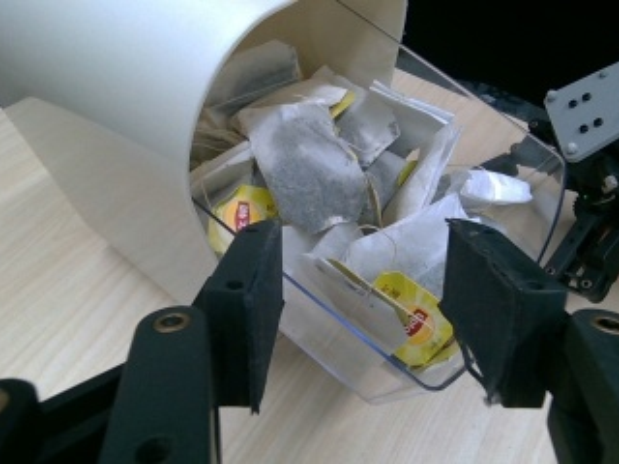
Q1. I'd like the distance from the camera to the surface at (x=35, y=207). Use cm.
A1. About 34.4cm.

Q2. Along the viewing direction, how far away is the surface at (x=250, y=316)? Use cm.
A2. Estimated at 7.5cm.

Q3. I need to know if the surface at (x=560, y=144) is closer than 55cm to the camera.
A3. Yes

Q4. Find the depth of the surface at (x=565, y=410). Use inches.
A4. I'd say 2.7in.

